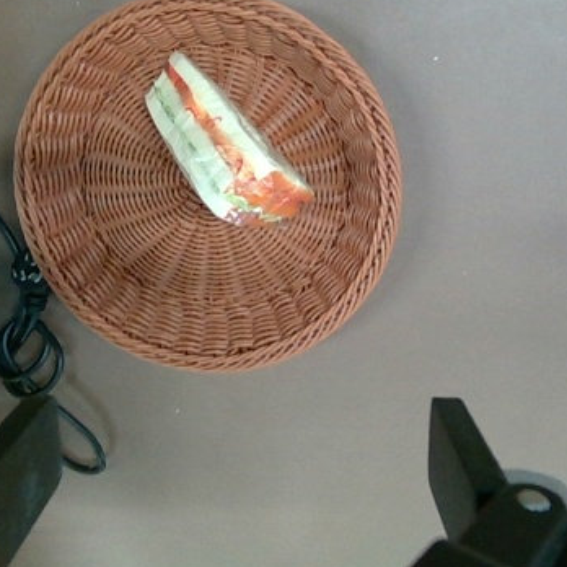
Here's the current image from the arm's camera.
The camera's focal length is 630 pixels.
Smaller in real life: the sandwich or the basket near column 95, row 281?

The sandwich

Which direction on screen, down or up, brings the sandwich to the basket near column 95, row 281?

Down

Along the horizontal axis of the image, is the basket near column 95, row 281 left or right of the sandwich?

Left

